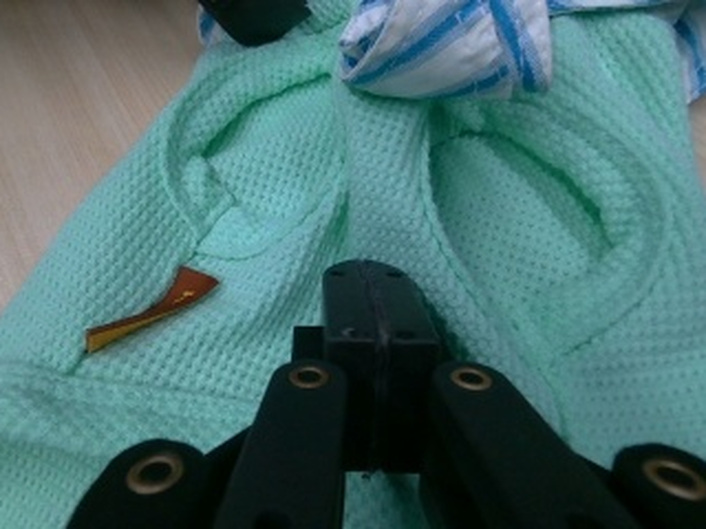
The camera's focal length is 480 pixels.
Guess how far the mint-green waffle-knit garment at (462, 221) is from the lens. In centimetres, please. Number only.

10.3

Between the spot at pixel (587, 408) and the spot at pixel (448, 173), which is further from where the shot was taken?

spot at pixel (448, 173)

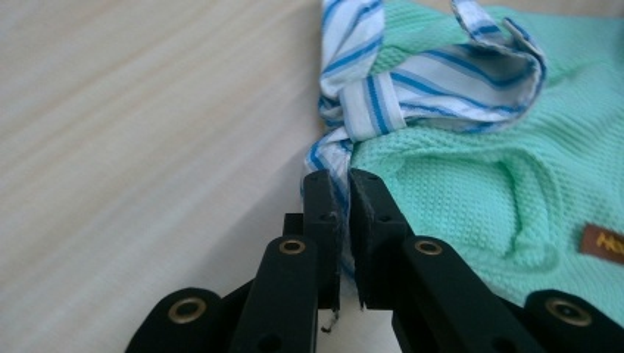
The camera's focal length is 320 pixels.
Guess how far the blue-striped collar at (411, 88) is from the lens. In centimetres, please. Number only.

12.0

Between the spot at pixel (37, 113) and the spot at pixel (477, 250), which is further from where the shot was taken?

spot at pixel (37, 113)

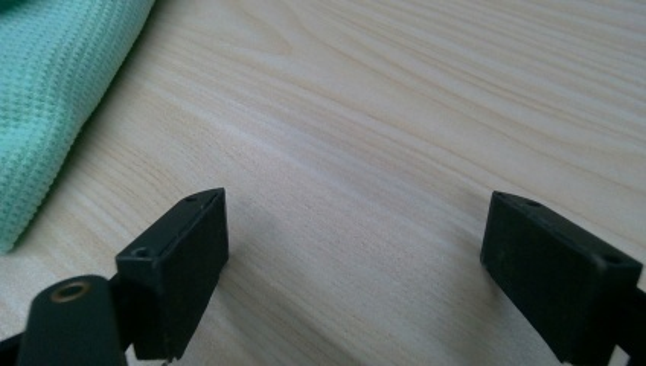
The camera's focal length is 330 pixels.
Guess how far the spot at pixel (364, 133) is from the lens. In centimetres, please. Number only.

12.6

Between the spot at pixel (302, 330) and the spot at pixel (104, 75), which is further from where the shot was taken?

spot at pixel (104, 75)

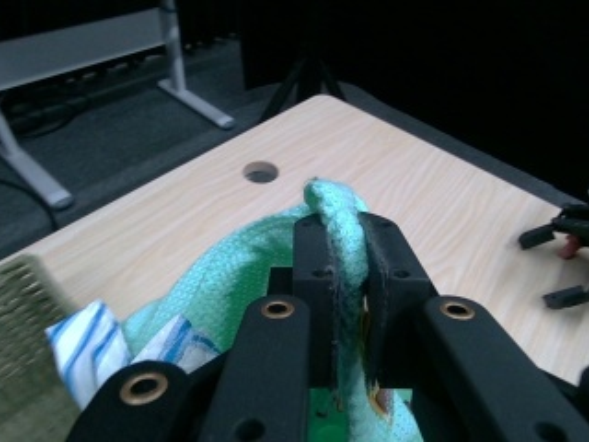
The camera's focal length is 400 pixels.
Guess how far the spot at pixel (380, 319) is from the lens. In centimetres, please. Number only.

8.0

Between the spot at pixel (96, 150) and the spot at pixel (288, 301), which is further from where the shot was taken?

spot at pixel (96, 150)

